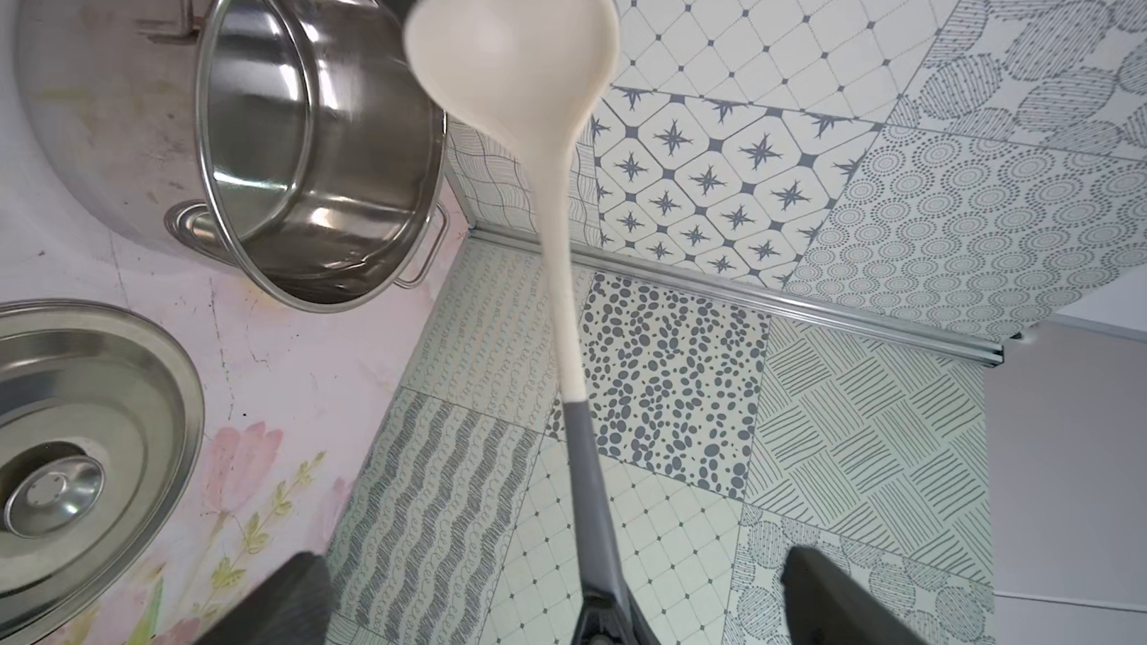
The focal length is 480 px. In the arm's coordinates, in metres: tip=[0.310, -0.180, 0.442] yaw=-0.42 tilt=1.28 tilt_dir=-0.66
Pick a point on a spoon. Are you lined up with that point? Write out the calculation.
Spoon: pixel (515, 32)
Where the gripper would land if lowered vertically: left of the picture
Offset right in the picture ≈ 0.136 m
Offset up in the picture ≈ 0.061 m
Picture right, in the arm's axes = (cos(yaw), sin(yaw)) = (cos(-0.42), sin(-0.42)) = (0.913, -0.408)
Picture up, in the arm's axes = (-sin(yaw), cos(yaw)) = (0.408, 0.913)
Move = offset right * picture right + offset up * picture up = 0.136 * (0.913, -0.408) + 0.061 * (0.408, 0.913) = (0.149, 0.000) m
Target = tip + move = (0.310, -0.180) + (0.149, 0.000) = (0.459, -0.180) m
Length of the move = sqrt(0.149^2 + 0.000^2) = 0.149 m
Lined up (within 0.02 m)? 0.149 >= 0.02, so no
